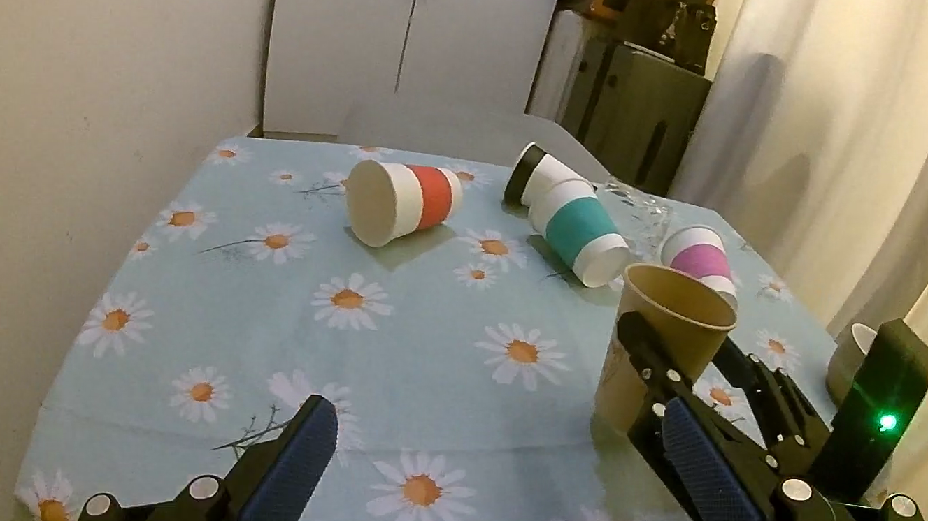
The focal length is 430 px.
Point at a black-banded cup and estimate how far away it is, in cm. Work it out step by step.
Pixel: (536, 174)
Edge pixels: (522, 205), (555, 159)
Apparent size = √((555 − 522)² + (205 − 159)²) = 57 px
True size ≈ 6.3 cm
Distance from the camera = focal length × true size / apparent size = 430 × 6.3 / 57 = 47.5 cm
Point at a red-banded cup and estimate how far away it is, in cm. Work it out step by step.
Pixel: (402, 205)
Edge pixels: (398, 163), (409, 234)
Apparent size = √((409 − 398)² + (234 − 163)²) = 72 px
True size ≈ 6.0 cm
Distance from the camera = focal length × true size / apparent size = 430 × 6.0 / 72 = 35.8 cm
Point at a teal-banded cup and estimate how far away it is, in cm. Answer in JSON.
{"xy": [582, 233], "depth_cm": 38.0}
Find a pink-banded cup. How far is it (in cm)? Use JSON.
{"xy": [703, 262], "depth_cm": 38.4}
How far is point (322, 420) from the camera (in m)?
0.101
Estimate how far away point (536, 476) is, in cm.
22.8
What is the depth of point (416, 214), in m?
0.353
